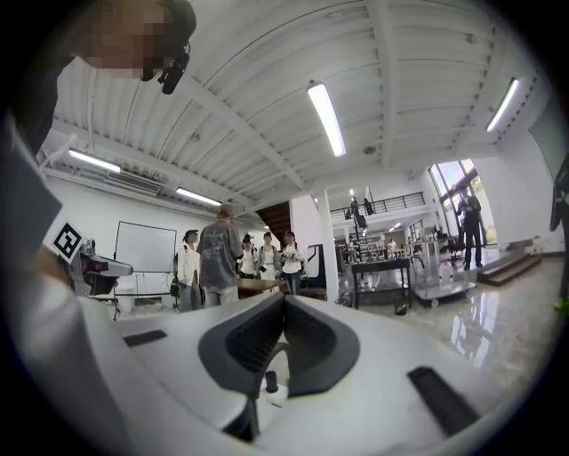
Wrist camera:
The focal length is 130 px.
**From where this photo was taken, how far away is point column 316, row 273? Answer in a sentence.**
The z-distance from the camera to point column 316, row 273 is 3.25 metres.

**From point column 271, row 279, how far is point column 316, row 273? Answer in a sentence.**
Measured point to point, point column 271, row 279 and point column 316, row 273 are 1.22 metres apart.

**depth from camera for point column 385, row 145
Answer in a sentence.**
In camera coordinates, point column 385, row 145 has a depth of 1.84 metres.

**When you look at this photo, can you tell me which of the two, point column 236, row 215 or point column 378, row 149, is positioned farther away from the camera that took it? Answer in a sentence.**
When point column 236, row 215 and point column 378, row 149 are compared by camera distance, the farther is point column 236, row 215.

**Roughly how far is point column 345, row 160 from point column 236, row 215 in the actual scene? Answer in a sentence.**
Going straight from point column 345, row 160 to point column 236, row 215 covers 3.63 metres.

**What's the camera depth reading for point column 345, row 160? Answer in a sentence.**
Along the camera's viewing axis, point column 345, row 160 is 2.55 metres out.

